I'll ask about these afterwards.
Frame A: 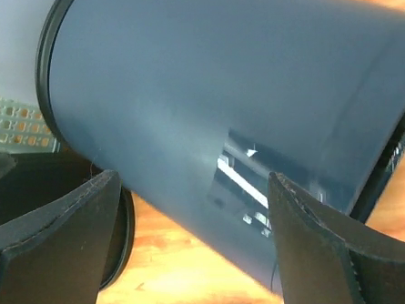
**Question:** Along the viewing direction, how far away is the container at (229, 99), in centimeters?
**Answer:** The camera's distance to the container at (229, 99) comes out to 20.6 cm.

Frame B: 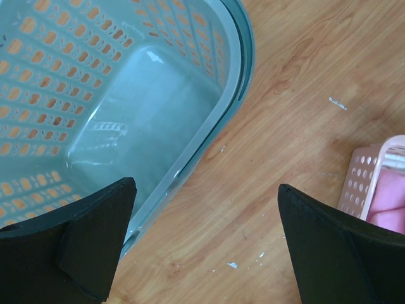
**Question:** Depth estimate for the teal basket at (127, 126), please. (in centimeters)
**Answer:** From the lens, the teal basket at (127, 126) is about 35.1 cm away.

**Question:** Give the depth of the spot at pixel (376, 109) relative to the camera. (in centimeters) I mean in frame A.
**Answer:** From the lens, the spot at pixel (376, 109) is about 17.2 cm away.

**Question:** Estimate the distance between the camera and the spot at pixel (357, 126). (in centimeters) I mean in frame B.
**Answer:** The distance between the lens and the spot at pixel (357, 126) is 30.9 cm.

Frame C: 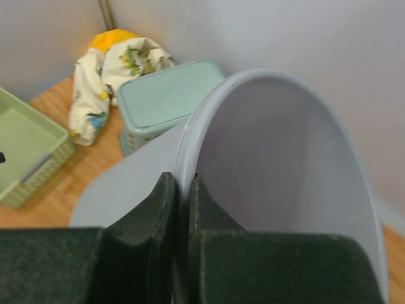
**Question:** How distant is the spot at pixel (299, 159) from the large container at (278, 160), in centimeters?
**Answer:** From the large container at (278, 160) to the spot at pixel (299, 159) it is 1.8 cm.

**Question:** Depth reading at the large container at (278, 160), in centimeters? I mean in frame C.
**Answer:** Along the camera's viewing axis, the large container at (278, 160) is 25.1 cm out.

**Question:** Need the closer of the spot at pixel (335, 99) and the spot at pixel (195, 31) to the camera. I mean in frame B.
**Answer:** Between the spot at pixel (335, 99) and the spot at pixel (195, 31), the one that comes first in depth is the spot at pixel (195, 31).

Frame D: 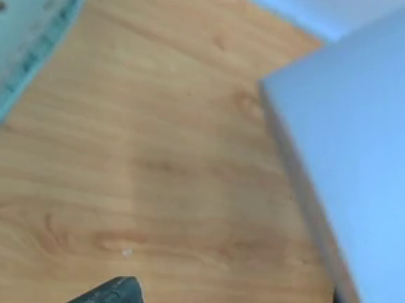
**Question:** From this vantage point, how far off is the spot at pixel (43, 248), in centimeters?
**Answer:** The spot at pixel (43, 248) lies at roughly 44.8 cm from the camera.

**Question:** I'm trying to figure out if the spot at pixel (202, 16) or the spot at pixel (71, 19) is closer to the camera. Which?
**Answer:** Out of the spot at pixel (202, 16) and the spot at pixel (71, 19), closest to the camera is the spot at pixel (71, 19).

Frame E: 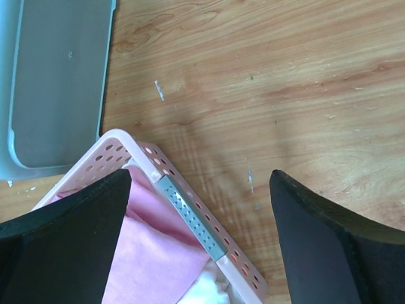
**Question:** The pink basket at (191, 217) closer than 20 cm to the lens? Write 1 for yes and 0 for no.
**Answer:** 0

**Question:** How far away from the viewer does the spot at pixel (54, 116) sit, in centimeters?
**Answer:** The spot at pixel (54, 116) has a depth from the camera of 27.7 cm.

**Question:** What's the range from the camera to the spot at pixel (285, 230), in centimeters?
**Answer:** From the lens, the spot at pixel (285, 230) is about 12.2 cm away.

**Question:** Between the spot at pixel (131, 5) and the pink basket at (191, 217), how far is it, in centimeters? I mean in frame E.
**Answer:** Measured in 3D, the distance from the pink basket at (191, 217) to the spot at pixel (131, 5) is 27.1 cm.

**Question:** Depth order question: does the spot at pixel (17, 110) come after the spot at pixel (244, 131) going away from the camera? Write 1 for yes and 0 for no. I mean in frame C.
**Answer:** 1

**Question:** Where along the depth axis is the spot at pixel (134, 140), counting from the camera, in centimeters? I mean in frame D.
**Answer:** The camera sees the spot at pixel (134, 140) at a depth of 54.3 cm.

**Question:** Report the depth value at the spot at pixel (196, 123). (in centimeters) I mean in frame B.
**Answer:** The spot at pixel (196, 123) is at a depth of 33.5 cm.

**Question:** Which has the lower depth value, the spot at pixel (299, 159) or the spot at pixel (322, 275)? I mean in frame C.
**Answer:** Of the two, the spot at pixel (299, 159) and the spot at pixel (322, 275), the one nearest the camera is the spot at pixel (322, 275).

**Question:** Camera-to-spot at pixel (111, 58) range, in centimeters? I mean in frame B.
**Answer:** The spot at pixel (111, 58) has a depth from the camera of 31.9 cm.

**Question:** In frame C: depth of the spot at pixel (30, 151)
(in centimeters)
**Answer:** Seen from the camera, the spot at pixel (30, 151) lies at a depth of 70.4 cm.

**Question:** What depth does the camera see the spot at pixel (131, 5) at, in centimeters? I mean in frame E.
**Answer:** Measured from the camera, the spot at pixel (131, 5) is 35.3 cm away.

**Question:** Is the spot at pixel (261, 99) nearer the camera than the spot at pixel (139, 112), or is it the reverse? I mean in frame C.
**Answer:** Of the spot at pixel (261, 99) and the spot at pixel (139, 112), the lower depth value goes to the spot at pixel (261, 99).

